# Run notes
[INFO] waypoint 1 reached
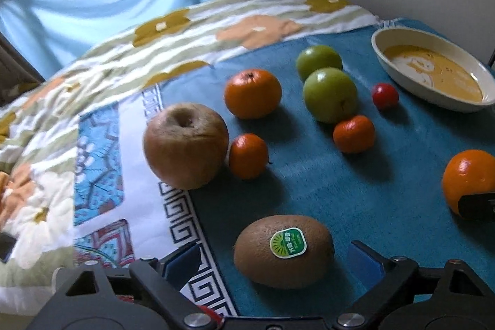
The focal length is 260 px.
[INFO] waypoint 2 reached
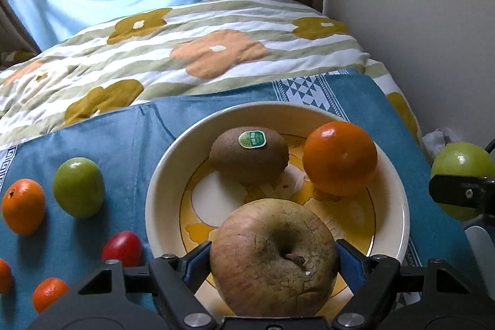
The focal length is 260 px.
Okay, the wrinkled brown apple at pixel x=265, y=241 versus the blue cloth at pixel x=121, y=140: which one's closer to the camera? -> the wrinkled brown apple
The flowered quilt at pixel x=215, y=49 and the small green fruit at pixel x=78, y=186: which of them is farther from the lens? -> the flowered quilt
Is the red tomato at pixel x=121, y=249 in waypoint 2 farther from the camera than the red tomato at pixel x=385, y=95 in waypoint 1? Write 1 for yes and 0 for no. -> 0
